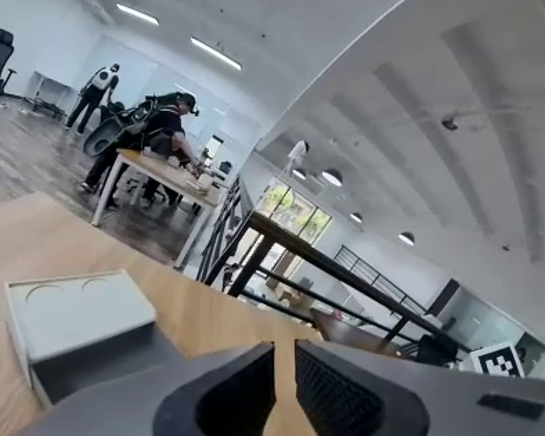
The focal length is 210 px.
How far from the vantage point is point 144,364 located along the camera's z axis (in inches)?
12.00

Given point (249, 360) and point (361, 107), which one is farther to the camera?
point (361, 107)

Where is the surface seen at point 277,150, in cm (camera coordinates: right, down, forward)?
(16.3, -245.0, 740.7)

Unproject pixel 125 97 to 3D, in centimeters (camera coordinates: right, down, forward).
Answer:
(-356.1, -296.6, 419.4)

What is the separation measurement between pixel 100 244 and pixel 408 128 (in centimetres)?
440.3

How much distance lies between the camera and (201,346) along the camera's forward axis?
17.36 inches

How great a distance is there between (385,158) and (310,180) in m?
2.965

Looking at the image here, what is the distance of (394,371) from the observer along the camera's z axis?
55 millimetres

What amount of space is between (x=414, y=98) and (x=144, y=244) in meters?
4.261

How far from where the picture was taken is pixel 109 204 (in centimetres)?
220.5

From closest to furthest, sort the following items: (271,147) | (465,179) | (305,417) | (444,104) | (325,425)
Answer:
(325,425) → (305,417) → (444,104) → (465,179) → (271,147)

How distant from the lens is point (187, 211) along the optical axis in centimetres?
386.8

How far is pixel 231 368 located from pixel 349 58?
1646 millimetres

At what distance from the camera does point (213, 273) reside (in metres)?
1.060

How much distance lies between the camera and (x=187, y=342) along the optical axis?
0.428m

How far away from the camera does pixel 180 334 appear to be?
17.29 inches
